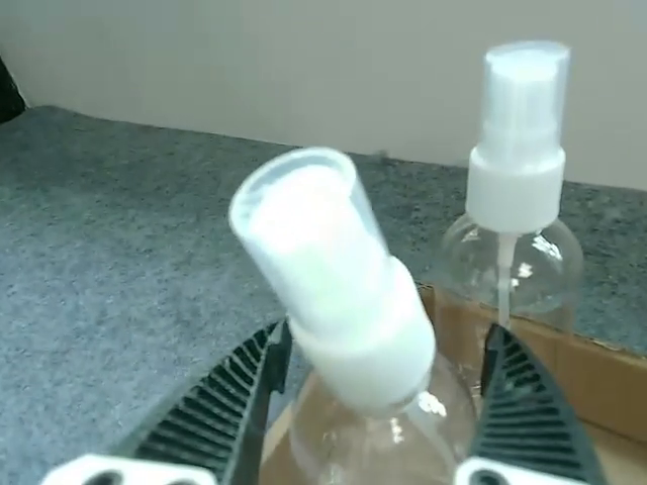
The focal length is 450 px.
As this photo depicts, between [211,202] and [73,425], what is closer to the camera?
[73,425]

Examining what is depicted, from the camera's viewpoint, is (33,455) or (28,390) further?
(28,390)

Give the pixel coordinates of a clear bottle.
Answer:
(376, 425)

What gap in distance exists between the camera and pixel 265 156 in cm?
38.8

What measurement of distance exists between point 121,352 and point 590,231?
0.888ft

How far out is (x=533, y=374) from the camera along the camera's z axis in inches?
3.93

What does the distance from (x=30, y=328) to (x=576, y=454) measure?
28.7 cm

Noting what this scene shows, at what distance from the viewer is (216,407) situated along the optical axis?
0.092m

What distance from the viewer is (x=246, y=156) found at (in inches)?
15.44

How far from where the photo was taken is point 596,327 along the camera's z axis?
21.6cm

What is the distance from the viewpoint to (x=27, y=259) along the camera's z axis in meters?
0.319

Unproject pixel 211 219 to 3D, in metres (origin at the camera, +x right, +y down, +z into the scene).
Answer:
(-0.089, -0.017, 0.326)

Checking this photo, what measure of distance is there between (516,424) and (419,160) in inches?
11.27

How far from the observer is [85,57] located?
18.18 inches

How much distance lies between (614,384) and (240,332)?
0.169 m

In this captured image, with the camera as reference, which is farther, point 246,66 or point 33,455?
point 246,66

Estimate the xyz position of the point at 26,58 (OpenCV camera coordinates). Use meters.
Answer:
(-0.346, -0.207, 0.509)

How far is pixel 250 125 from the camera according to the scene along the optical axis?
0.414 meters
